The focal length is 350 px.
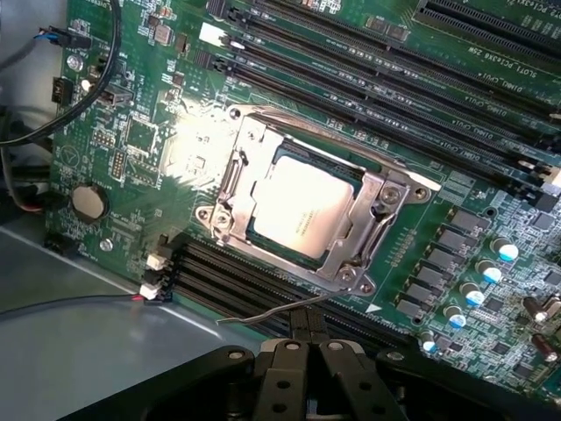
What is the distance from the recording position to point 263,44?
14.9cm

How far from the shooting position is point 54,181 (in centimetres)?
20.0

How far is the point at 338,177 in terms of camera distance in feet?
0.516

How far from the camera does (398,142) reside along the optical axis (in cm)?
14.8

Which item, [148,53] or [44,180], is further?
[44,180]

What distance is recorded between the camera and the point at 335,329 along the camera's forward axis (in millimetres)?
186

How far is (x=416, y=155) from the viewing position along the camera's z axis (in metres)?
0.151

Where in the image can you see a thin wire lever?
[272, 311]

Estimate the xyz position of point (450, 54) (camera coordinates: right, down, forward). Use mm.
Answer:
(68, -64, 137)

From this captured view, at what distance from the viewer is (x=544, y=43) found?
12.3 cm

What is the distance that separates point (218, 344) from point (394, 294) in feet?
0.332

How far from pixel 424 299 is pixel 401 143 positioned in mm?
76

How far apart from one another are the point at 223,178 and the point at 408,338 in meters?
0.128

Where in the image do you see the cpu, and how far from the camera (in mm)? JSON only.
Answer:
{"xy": [302, 209], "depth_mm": 163}

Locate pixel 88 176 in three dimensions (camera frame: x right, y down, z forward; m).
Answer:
(-0.108, -0.021, 0.193)

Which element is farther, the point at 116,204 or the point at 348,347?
the point at 116,204

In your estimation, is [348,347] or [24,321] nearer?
[348,347]

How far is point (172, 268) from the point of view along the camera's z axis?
0.186 m

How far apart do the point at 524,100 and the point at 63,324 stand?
230 mm
